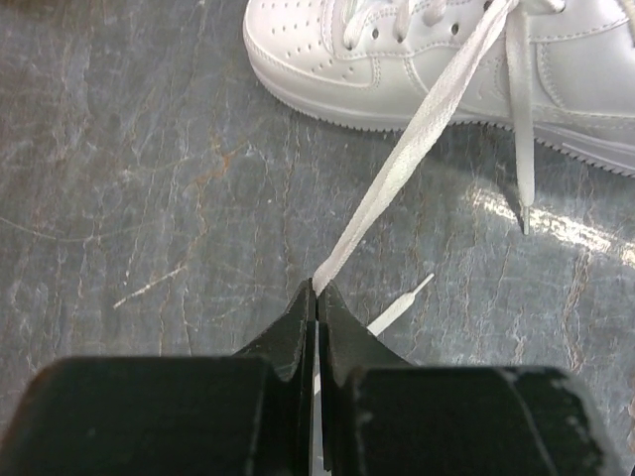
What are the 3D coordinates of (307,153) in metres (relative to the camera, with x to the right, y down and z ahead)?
(-0.011, -0.058, 0.263)

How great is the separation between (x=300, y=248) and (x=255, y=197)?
0.157ft

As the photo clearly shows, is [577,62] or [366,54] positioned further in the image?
[366,54]

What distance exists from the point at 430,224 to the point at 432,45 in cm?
10.4

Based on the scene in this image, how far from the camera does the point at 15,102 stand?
32.8cm

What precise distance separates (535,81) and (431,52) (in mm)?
47

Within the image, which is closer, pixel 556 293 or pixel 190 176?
pixel 556 293

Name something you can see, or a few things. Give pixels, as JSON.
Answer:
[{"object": "flat white lace", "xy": [397, 169]}]

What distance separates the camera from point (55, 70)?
32.1cm

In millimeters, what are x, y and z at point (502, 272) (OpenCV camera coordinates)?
(105, 19, 228)

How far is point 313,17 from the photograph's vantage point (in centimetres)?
20.4

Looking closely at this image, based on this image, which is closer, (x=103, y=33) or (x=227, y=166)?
(x=227, y=166)

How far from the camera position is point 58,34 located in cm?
32.4

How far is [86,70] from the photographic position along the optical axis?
1.029 feet

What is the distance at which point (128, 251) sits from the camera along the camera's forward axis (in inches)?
11.36

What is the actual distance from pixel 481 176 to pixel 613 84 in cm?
8.6

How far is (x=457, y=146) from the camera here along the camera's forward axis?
0.241 metres

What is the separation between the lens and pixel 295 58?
0.708ft
